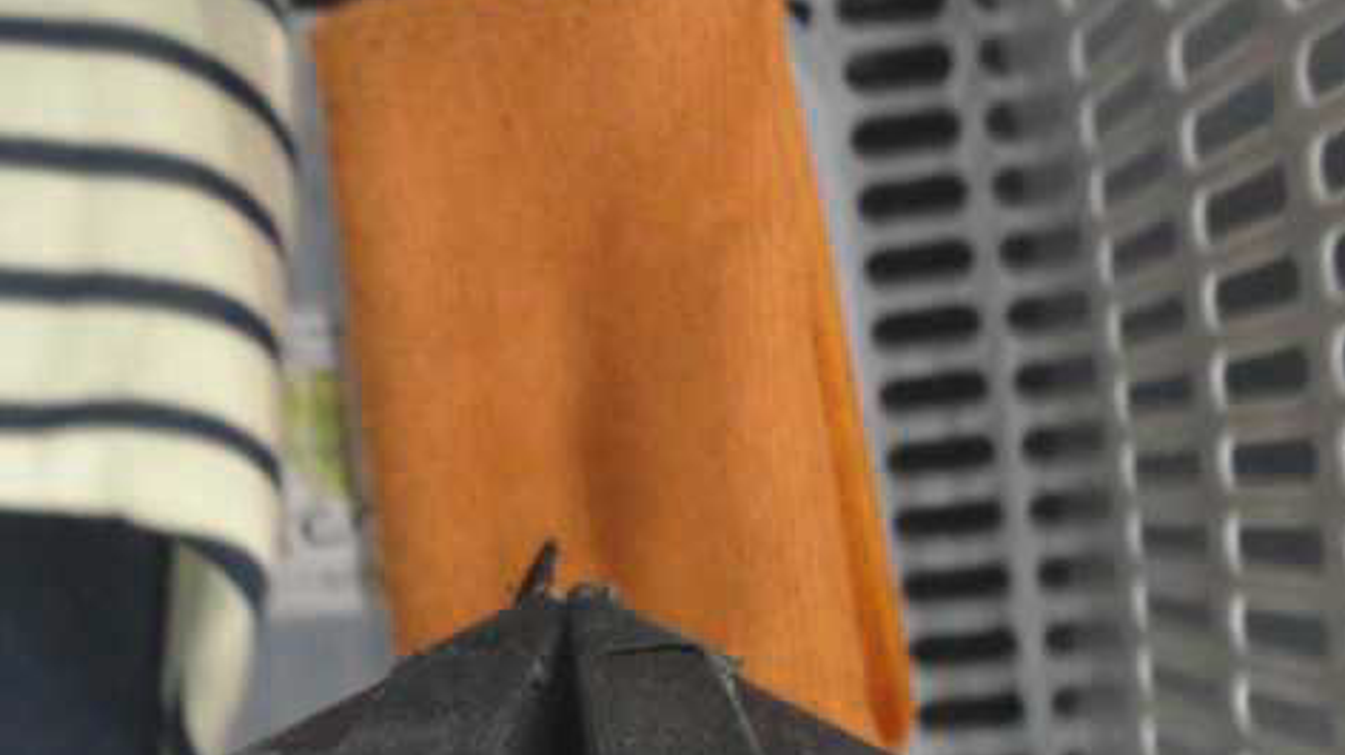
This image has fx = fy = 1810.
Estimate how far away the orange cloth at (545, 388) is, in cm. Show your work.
Physical span ≈ 7.9 cm
Edges: (364, 421), (846, 335)
Span in the image = √((846 - 364)² + (421 - 335)²) = 490 px
Depth = focal length · physical span / span in the image = 1810 · 7.9 / 490 = 29.2 cm
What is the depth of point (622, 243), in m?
0.277
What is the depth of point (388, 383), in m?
0.284
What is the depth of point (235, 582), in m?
0.263
